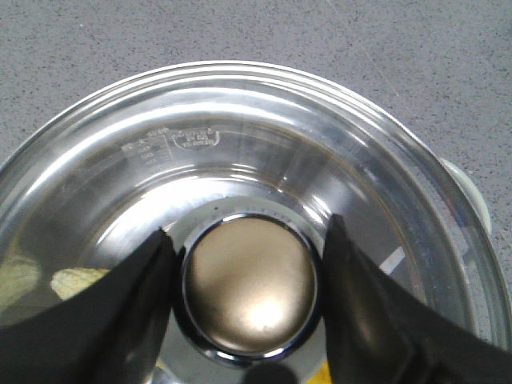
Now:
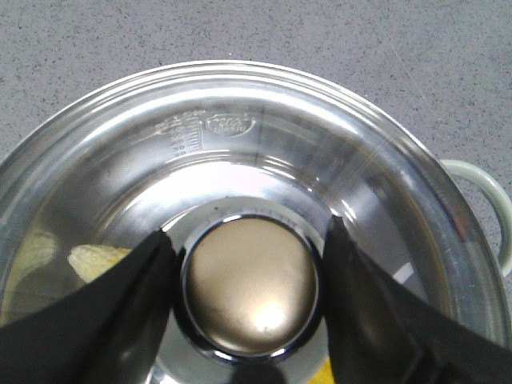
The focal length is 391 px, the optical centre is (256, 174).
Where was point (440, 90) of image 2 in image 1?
[413, 86]
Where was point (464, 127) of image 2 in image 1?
[440, 121]
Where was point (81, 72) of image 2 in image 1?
[57, 100]
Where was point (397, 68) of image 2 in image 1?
[369, 68]
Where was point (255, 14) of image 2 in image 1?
[225, 29]
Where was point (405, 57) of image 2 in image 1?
[376, 57]
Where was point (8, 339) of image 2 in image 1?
on the gripper
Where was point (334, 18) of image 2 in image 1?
[304, 25]
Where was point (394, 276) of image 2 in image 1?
hidden
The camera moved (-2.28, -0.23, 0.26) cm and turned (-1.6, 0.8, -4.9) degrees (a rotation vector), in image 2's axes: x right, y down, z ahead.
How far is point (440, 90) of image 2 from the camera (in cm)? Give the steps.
In image 1: (413, 86)
Lens distortion: small
Corrected for the turn = (413, 86) rotated by (1.6, -0.8, 4.9) degrees = (415, 89)
Disparity in x = 415 - 440 = -25 px
Pixels from centre = 415 - 256 = 159 px
Depth = (focal length × move right - pixels from centre × move ahead) / disparity = (391 × (-2.28) - 159 × 0.26) / (-25) = (-891.48 - 41.34) / (-25) = -932.82 / (-25) = 37.3 cm
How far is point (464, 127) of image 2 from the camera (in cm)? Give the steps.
In image 1: (440, 121)
Lens distortion: small
Corrected for the turn = (440, 121) rotated by (1.6, -0.8, 4.9) degrees = (438, 126)
Disparity in x = 438 - 464 = -26 px
Pixels from centre = 438 - 256 = 182 px
Depth = (focal length × move right - pixels from centre × move ahead) / disparity = (391 × (-2.28) - 182 × 0.26) / (-26) = (-891.48 - 47.32) / (-26) = -938.8 / (-26) = 36.1 cm
